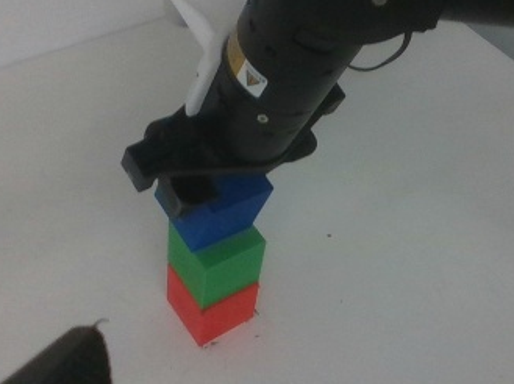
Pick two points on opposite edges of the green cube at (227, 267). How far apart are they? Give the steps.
True size: about 6.2 cm
Edge pixels: (173, 266), (260, 268)
Size in the image = sqrt((260 - 173)^2 + (268 - 266)^2) = 87 px
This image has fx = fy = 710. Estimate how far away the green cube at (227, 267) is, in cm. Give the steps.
Depth = focal length * true size / size in the image = 710 * 6.2 / 87 = 50.6 cm
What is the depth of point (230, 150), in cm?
38.2
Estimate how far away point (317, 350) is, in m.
0.55
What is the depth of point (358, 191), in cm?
65.7
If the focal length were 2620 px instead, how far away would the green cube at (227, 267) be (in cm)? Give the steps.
Depth = focal length * true size / size in the image = 2620 * 6.2 / 87 = 186.7 cm
